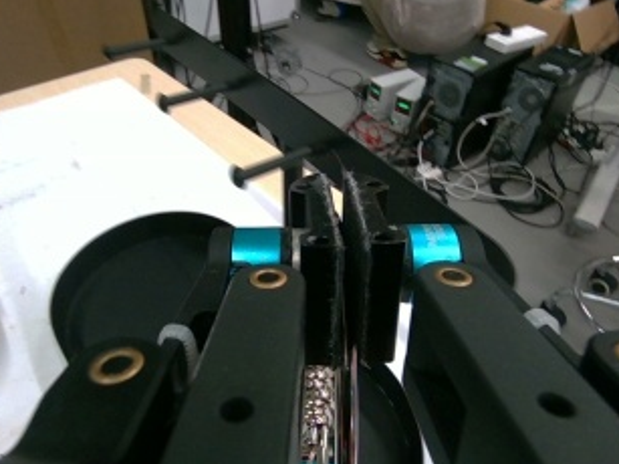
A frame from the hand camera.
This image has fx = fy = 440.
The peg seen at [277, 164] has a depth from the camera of 17 centimetres.
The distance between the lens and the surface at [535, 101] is 145 centimetres.
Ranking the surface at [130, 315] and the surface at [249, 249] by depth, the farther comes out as the surface at [130, 315].
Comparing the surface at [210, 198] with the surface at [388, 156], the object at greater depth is the surface at [388, 156].
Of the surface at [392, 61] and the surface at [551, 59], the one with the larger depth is the surface at [392, 61].
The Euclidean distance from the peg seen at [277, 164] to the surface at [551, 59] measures 166 centimetres.
